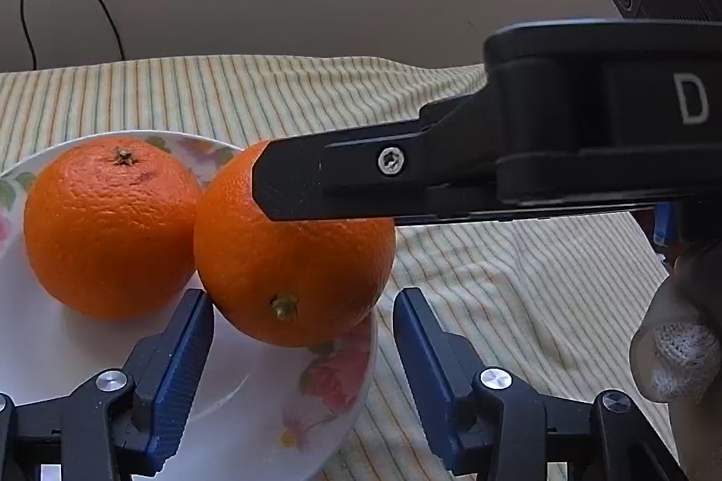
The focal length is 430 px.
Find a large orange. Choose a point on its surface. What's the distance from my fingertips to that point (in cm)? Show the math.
Where the fingertips would meet: at (302, 298), depth ≈ 13.1 cm
Large orange: at (286, 282), depth ≈ 10.5 cm
Forward = object depth - fingertip depth = 10.5 - 13.1 = -2.6 cm
Right of the fingertips ≈ -0.4 cm
Down from the fingertips ≈ -1.1 cm
Straight-line distance = √(forward² + right² + down²) = √((-2.6)² + (-0.4)² + (-1.1)²) = 2.9 cm
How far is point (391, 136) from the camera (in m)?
0.07
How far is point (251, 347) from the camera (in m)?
0.16
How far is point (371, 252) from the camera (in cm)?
11.2
